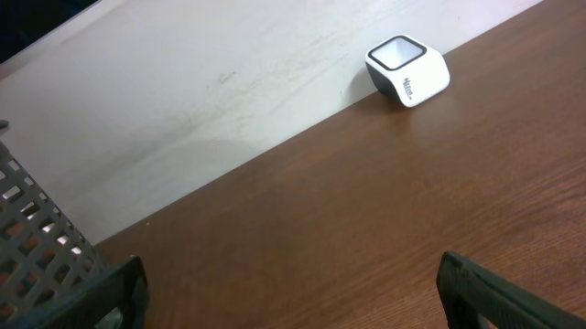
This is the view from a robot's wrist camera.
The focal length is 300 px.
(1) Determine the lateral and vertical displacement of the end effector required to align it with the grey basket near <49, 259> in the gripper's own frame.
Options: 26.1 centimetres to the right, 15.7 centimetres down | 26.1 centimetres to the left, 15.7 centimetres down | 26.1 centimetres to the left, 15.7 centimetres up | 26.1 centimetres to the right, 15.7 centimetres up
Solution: 26.1 centimetres to the left, 15.7 centimetres down
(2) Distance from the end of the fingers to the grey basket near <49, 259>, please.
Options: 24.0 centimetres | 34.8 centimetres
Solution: 34.8 centimetres
